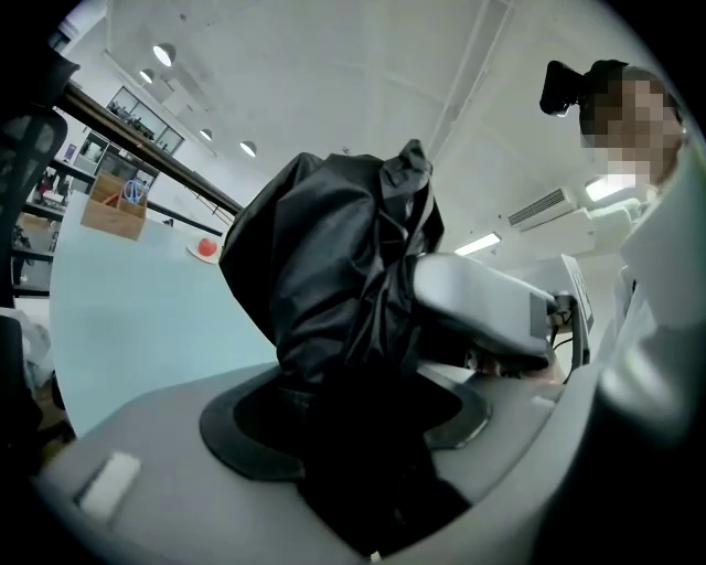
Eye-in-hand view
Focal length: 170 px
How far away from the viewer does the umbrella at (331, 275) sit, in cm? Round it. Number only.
8
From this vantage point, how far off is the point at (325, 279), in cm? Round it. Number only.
8
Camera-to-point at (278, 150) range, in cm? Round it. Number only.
369
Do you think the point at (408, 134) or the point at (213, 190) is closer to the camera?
point at (213, 190)
